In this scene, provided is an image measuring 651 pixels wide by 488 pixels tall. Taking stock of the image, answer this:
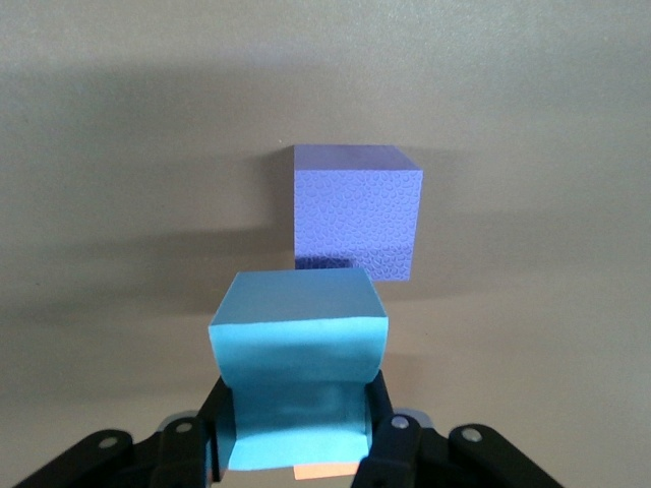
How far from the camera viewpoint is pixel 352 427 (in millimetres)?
150

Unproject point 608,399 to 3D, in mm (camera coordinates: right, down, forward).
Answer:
(254, 139, 353)

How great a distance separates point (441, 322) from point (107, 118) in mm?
264

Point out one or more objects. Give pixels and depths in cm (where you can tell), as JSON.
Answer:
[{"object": "orange block", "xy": [326, 471]}, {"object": "purple block", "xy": [357, 209], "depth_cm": 18.7}, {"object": "blue block", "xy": [297, 345], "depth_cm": 13.9}]

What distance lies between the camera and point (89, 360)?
0.298 m

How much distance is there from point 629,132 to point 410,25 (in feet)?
0.514

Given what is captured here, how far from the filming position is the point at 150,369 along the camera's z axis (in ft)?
1.001

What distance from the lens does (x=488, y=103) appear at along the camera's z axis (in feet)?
0.764

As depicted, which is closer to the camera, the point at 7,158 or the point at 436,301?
the point at 7,158

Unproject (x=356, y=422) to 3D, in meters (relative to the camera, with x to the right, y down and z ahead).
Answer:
(0.011, 0.067, 0.149)

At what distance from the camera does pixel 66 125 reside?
0.224 meters

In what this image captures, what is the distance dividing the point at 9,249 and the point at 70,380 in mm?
115

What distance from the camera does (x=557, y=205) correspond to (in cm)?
26.5

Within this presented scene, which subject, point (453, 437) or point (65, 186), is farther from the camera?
point (65, 186)

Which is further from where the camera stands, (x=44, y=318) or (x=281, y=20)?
(x=44, y=318)

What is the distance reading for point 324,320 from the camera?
0.445ft

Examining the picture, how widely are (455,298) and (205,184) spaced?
0.636 feet

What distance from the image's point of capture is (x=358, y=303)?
14.7cm
